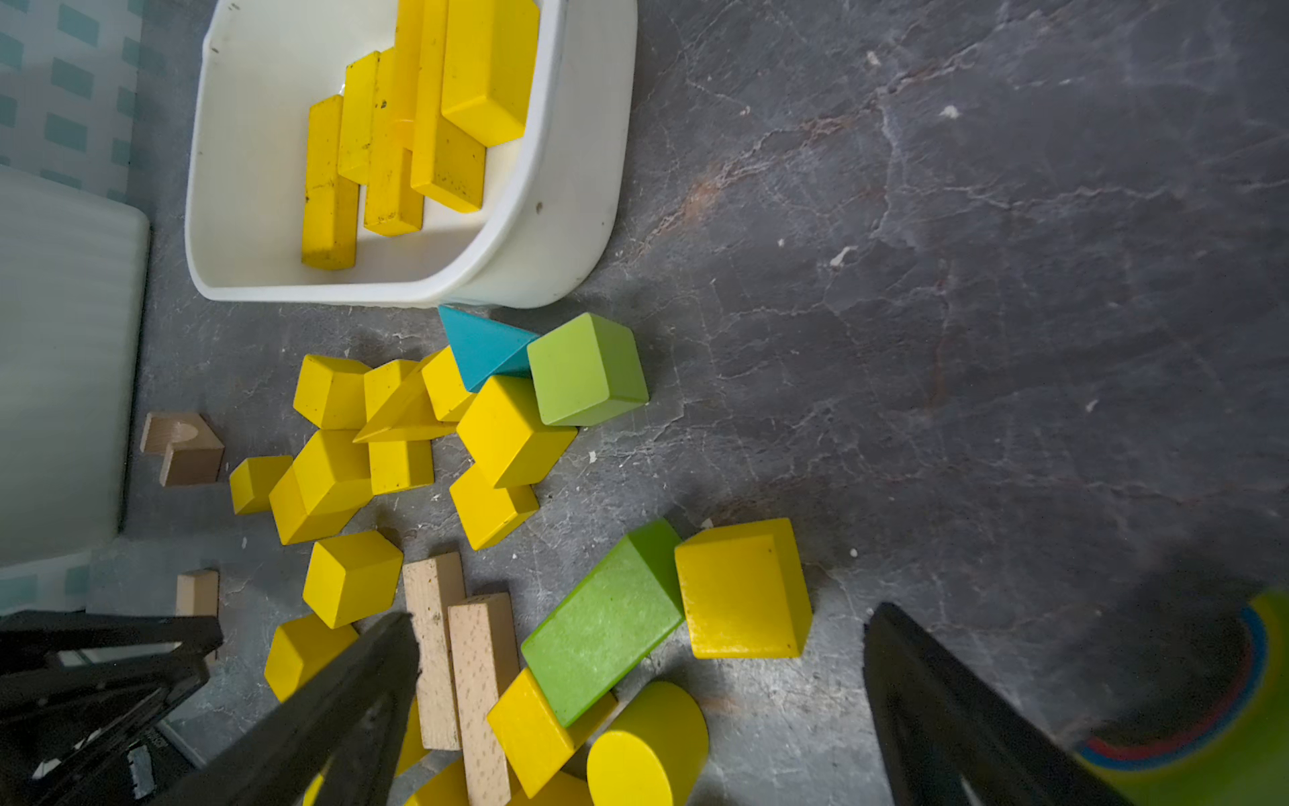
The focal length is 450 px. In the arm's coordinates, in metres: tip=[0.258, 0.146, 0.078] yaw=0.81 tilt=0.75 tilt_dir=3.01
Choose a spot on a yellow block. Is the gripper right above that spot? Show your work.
Yellow block: pixel (743, 592)
Spot straight below the gripper: (701, 595)
Gap right in the picture ~ 0.012 m
Gap up in the picture ~ 0.002 m
Picture right, in the arm's axes = (cos(yaw), sin(yaw)) = (cos(0.81), sin(0.81)) = (0.689, 0.724)
Picture up, in the arm's axes = (-sin(yaw), cos(yaw)) = (-0.724, 0.689)
Move = gap right * picture right + gap up * picture up = 0.012 * (0.689, 0.724) + 0.002 * (-0.724, 0.689) = (0.007, 0.010) m
New position = tip + move = (0.258, 0.146) + (0.007, 0.010) = (0.265, 0.156) m
Length of the move = sqrt(0.007**2 + 0.010**2) = 0.012 m
Lined up (within 0.02 m)? 0.012 < 0.02, so yes
